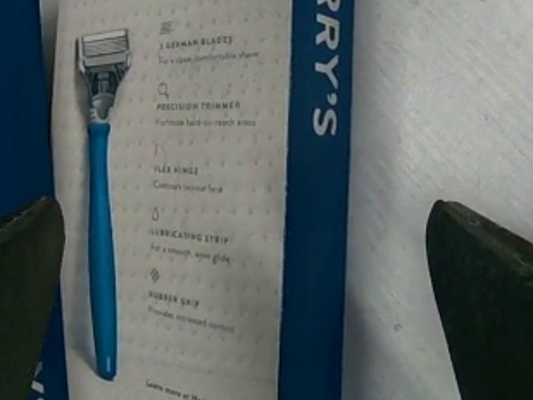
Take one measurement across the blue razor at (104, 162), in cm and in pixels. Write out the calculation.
Actual span: about 11.7 cm
Opposite edges: (104, 33), (104, 378)
Apparent span = 378 - 33 = 345 px
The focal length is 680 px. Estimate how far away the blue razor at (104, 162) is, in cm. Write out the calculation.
Depth = focal length * actual span / apparent span = 680 * 11.7 / 345 = 23.1 cm
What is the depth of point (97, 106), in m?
0.238
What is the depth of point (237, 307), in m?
0.194
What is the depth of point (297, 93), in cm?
19.0
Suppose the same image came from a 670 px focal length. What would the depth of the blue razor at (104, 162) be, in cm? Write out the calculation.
Depth = focal length * actual span / apparent span = 670 * 11.7 / 345 = 22.7 cm
